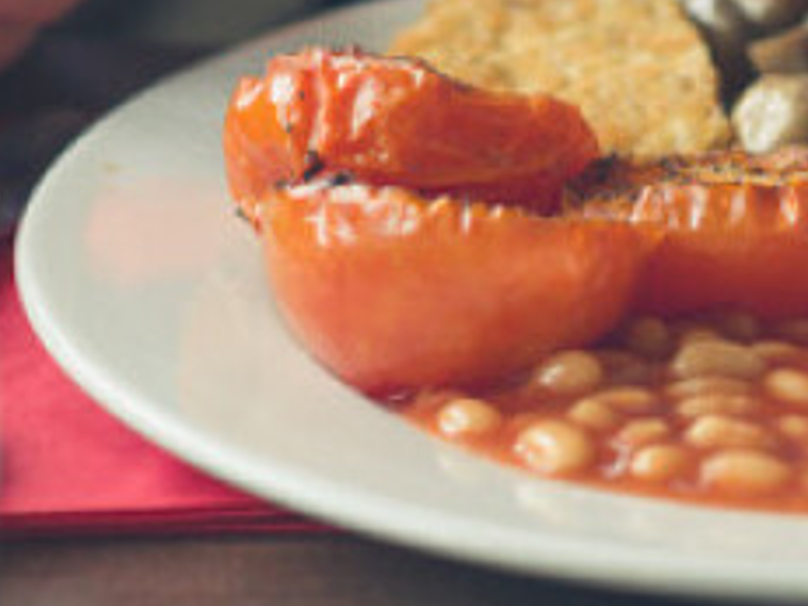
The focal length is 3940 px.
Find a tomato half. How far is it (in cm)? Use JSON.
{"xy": [438, 281], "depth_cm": 52.0}
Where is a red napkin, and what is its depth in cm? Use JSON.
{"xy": [85, 450], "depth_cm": 52.4}
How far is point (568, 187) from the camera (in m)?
0.552
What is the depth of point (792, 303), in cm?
55.1
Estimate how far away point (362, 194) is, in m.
0.528
